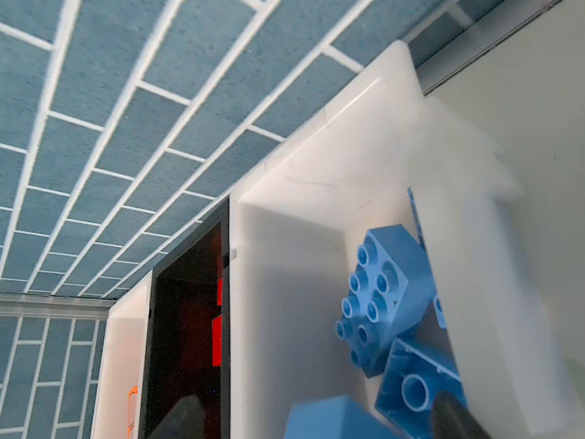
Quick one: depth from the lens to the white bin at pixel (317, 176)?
7.3 inches
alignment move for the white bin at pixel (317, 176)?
right 0.1 inches, then up 0.6 inches
